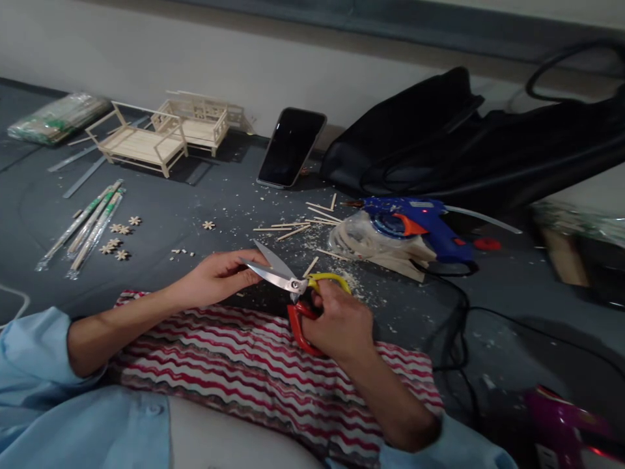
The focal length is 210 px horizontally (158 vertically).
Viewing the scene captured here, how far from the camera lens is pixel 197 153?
15.75 inches

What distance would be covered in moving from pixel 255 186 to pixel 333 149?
0.178m

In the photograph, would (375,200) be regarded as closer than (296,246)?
Yes

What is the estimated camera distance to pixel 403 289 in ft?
1.329

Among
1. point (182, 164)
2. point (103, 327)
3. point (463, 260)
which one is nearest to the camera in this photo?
point (103, 327)

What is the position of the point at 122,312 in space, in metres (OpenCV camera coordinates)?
(-0.199, 0.114, 0.169)

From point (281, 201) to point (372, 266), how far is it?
0.216 m

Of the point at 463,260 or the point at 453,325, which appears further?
the point at 453,325

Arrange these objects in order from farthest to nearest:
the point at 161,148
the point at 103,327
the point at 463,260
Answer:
the point at 161,148, the point at 463,260, the point at 103,327

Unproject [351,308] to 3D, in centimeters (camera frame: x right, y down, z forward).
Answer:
(3.9, 11.1, 26.3)

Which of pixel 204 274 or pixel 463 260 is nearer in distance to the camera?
pixel 204 274

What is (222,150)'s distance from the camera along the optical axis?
0.433 metres

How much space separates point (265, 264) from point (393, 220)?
0.182 metres

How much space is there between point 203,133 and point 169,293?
1.403ft

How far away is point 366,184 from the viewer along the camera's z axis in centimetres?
43.1

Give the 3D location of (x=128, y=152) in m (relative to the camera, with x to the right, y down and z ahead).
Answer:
(-0.333, -0.207, 0.296)

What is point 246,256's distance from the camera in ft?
0.727

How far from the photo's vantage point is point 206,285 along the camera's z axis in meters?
0.194

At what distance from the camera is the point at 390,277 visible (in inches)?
16.10

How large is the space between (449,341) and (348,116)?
1.638 feet

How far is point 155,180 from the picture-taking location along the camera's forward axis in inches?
13.17

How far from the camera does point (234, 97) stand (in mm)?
521

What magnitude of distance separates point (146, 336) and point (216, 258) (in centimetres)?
17.4
